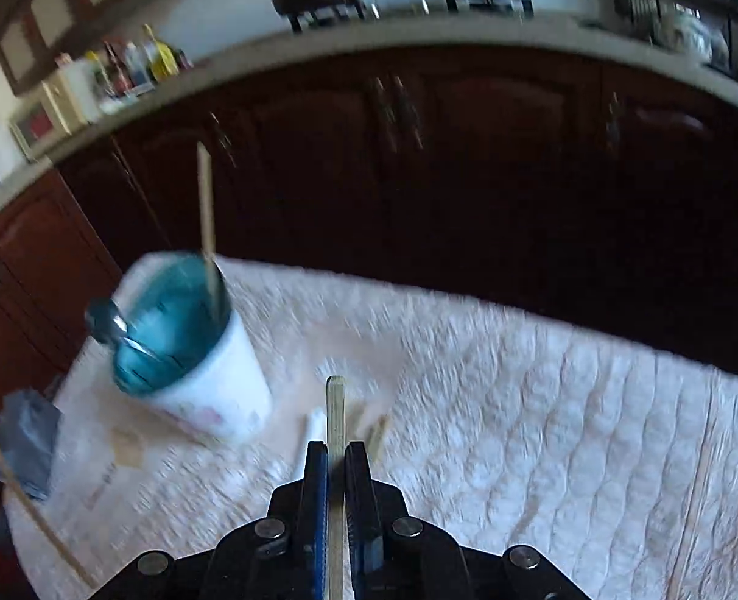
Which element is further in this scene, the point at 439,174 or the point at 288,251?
the point at 288,251

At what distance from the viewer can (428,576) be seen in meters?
0.056

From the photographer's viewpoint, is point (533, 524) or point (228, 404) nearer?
point (533, 524)

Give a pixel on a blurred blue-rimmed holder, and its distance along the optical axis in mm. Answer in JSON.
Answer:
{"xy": [202, 365], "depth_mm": 236}

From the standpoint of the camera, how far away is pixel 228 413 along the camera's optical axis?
27.5 centimetres

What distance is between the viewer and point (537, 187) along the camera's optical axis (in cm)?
70.0

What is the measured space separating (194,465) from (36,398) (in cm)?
26.2

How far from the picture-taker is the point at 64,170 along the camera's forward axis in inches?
37.04

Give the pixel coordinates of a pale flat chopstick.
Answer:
[336, 536]

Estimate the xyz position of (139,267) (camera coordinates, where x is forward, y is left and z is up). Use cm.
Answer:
(49.1, 34.1, 6.1)

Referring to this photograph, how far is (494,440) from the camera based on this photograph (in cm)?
27.1

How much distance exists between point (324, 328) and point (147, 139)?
86.6 centimetres

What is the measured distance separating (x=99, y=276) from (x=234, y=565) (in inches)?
60.45

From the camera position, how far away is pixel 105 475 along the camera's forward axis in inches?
11.43

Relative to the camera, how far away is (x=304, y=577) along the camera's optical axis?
0.194 ft

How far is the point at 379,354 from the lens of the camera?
1.077ft

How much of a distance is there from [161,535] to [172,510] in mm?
27

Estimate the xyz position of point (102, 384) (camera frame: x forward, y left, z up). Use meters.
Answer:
(0.387, 0.342, -0.097)

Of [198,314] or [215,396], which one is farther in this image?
[198,314]
